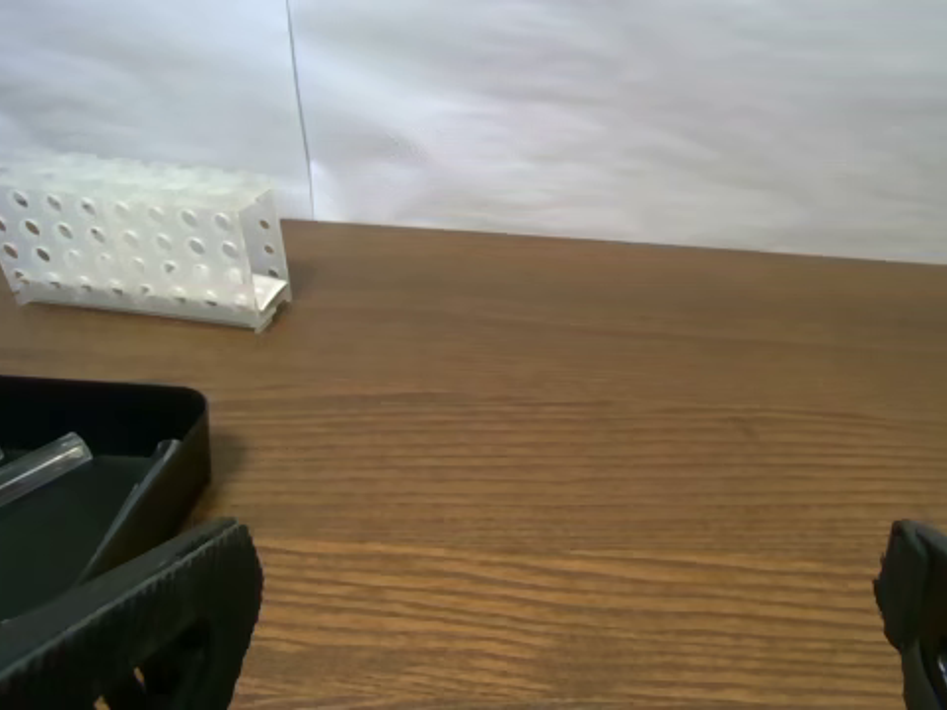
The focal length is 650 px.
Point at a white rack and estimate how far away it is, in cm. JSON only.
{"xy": [125, 235], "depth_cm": 42.6}
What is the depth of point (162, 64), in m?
0.541
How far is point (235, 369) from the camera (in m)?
0.415
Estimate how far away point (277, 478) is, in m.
0.338
